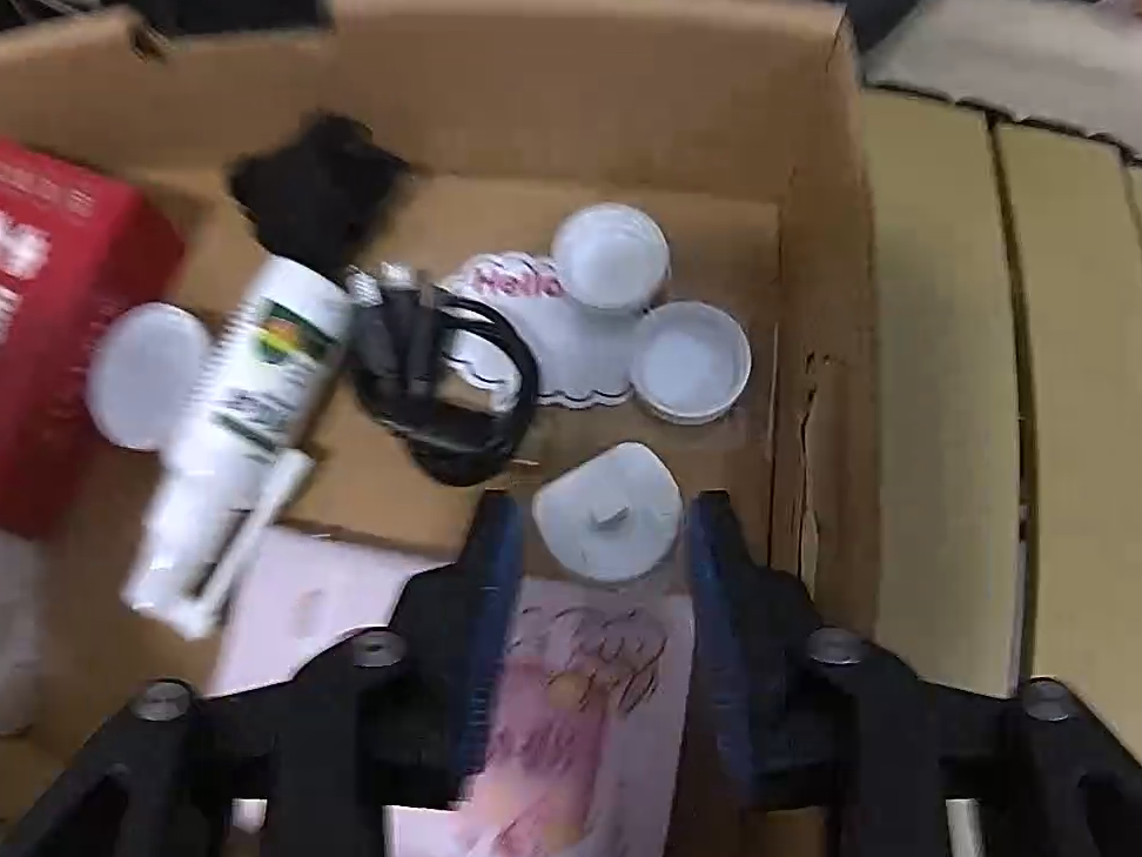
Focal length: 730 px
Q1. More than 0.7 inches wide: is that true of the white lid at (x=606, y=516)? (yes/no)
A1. Yes.

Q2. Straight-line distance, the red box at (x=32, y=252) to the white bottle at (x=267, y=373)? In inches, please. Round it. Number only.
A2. 4

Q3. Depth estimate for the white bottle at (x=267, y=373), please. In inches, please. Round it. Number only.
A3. 6

